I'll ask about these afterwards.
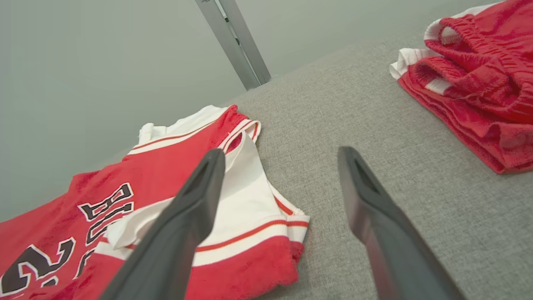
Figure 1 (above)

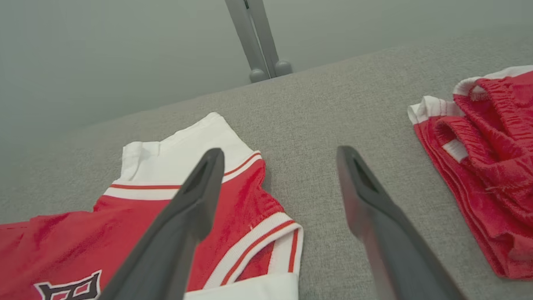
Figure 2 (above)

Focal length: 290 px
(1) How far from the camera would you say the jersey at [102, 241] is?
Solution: 246 mm.
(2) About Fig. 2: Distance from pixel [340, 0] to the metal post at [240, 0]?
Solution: 207 mm.
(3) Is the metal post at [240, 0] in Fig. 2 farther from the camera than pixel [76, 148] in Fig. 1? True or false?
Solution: False.
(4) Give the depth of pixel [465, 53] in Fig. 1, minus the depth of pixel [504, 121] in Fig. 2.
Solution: 29 mm.
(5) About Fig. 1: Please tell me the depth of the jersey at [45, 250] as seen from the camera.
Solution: 297 mm.
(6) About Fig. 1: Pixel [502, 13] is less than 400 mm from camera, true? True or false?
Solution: True.
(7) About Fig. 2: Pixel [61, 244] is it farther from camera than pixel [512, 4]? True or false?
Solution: False.
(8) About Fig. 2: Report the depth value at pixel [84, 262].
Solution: 238 mm.
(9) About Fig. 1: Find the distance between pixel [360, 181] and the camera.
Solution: 89 mm.
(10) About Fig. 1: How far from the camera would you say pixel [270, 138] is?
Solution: 285 mm.
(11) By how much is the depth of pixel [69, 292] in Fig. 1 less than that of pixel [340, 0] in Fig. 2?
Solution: 347 mm.
